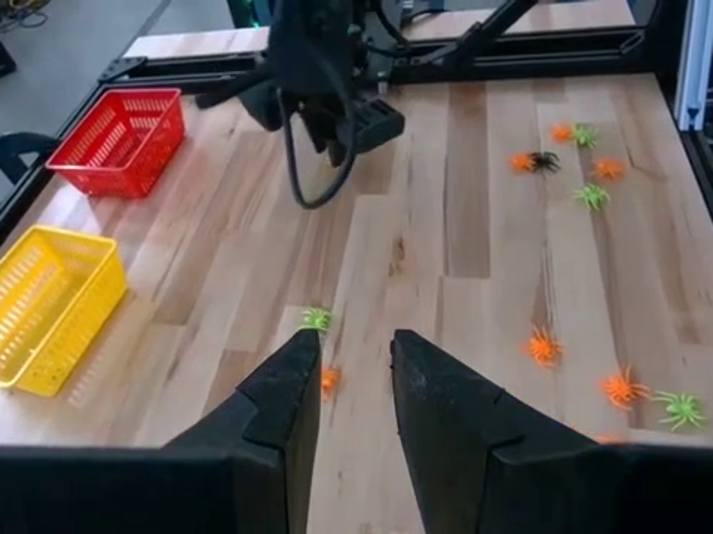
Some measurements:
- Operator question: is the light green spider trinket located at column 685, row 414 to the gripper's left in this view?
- no
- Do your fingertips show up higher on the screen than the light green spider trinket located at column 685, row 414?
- yes
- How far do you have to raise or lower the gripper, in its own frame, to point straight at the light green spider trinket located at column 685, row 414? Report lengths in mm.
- down 147 millimeters
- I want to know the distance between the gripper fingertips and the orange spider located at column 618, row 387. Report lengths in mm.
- 317 millimeters
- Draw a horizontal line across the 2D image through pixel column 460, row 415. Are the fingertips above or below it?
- above
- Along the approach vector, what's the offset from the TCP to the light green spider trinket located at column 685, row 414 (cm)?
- 17.6 centimeters
